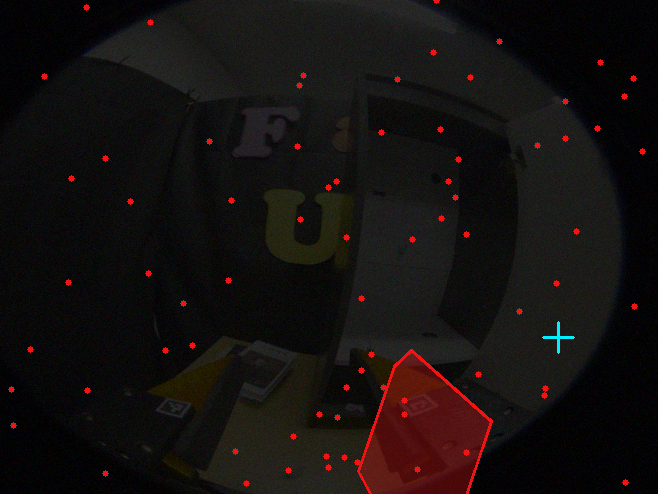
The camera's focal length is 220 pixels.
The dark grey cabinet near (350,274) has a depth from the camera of thirty-three centimetres.
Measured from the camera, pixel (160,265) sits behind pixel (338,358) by thirty-nine centimetres.
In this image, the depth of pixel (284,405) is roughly fifty centimetres.
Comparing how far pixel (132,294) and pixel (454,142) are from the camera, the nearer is pixel (454,142).
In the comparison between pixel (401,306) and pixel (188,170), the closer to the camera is pixel (401,306).
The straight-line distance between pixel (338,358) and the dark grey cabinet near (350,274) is twenty centimetres.
